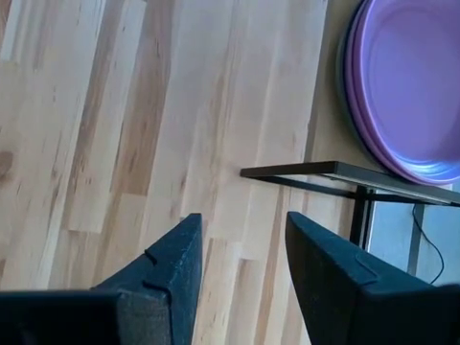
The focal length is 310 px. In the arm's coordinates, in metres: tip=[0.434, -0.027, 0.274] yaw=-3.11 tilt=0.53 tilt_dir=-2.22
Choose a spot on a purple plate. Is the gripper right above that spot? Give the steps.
Purple plate: pixel (429, 57)
Going straight down, the gripper lands at: (145, 198)
Error right in the picture ≈ 0.250 m
Error up in the picture ≈ 0.141 m
Picture right, in the arm's axes = (cos(yaw), sin(yaw)) = (cos(-3.11), sin(-3.11)) = (-1.000, -0.032)
Picture up, in the arm's axes = (-sin(yaw), cos(yaw)) = (0.032, -1.000)
Move = error right * picture right + error up * picture up = 0.250 * (-1.000, -0.032) + 0.141 * (0.032, -1.000) = (-0.245, -0.149) m
Target = tip + move = (0.434, -0.027) + (-0.245, -0.149) = (0.189, -0.176) m
Distance to move = sqrt((-0.245)^2 + (-0.149)^2) = 0.287 m
Lined up (within 0.02 m)? 0.287 >= 0.02, so no
